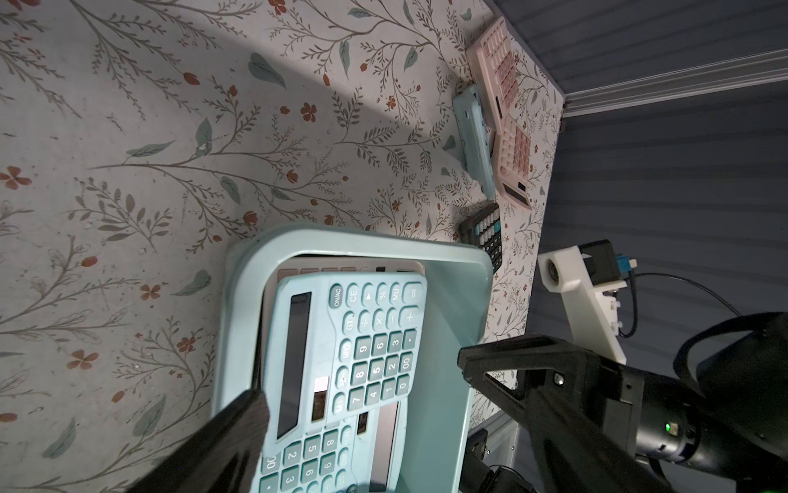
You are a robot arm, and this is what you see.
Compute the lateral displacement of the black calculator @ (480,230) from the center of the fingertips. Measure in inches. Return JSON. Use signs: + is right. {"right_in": 5.6}
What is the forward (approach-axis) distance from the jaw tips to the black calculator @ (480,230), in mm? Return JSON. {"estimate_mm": 349}
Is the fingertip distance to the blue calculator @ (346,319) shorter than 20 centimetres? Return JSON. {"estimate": true}
